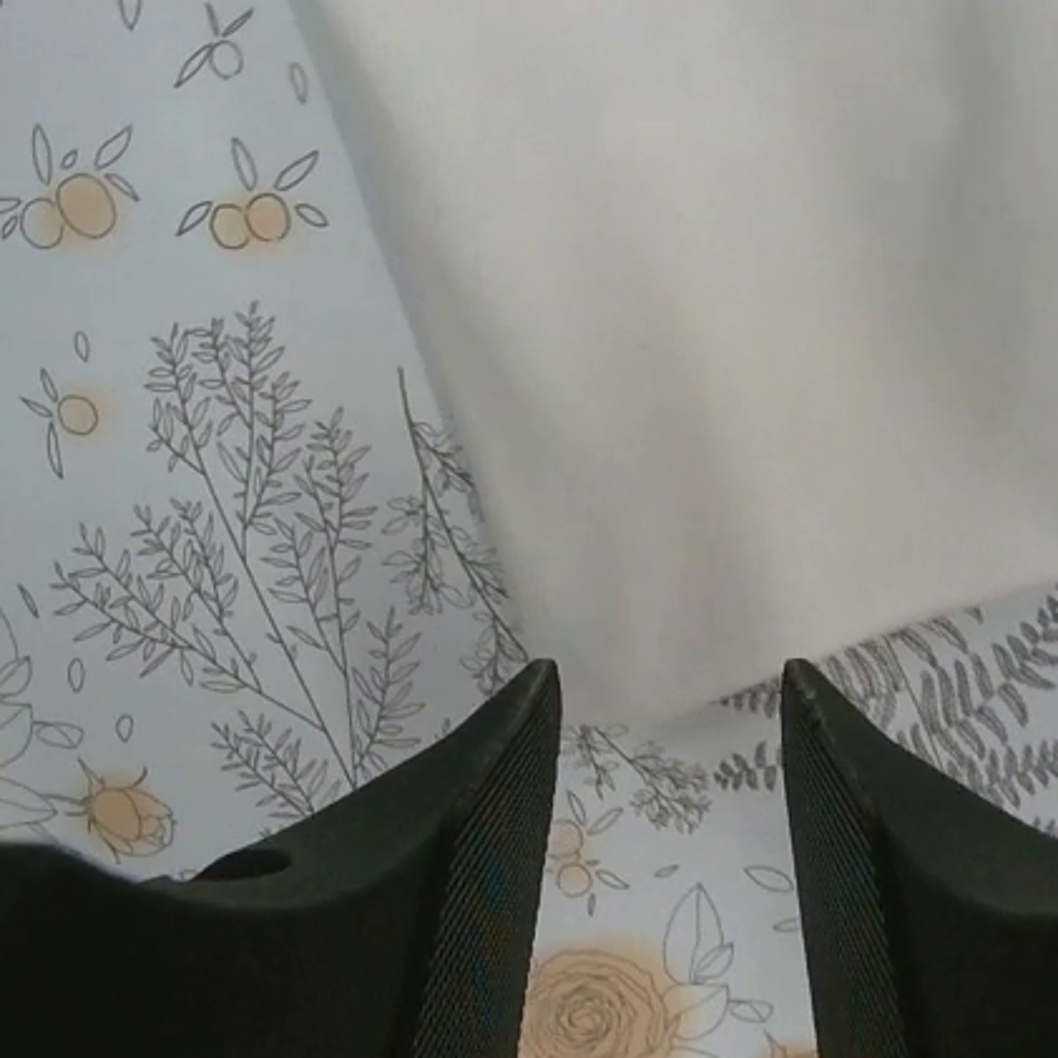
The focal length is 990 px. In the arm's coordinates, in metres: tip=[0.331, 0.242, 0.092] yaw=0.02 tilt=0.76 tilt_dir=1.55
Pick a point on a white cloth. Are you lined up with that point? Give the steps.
White cloth: at (873, 285)
Going straight down, the gripper lands at: (660, 605)
Error right in the picture ≈ 0.045 m
Error up in the picture ≈ 0.069 m
Picture right, in the arm's axes = (cos(yaw), sin(yaw)) = (cos(0.02), sin(0.02)) = (1.000, 0.020)
Picture up, in the arm's axes = (-sin(yaw), cos(yaw)) = (-0.020, 1.000)
Move = error right × picture right + error up × picture up = 0.045 × (1.000, 0.020) + 0.069 × (-0.020, 1.000) = (0.044, 0.070) m
New position = tip + move = (0.331, 0.242) + (0.044, 0.070) = (0.375, 0.312) m
Distance to move = √(0.044² + 0.070²) = 0.083 m
Lined up (within 0.02 m)? 0.083 ≥ 0.02, so no
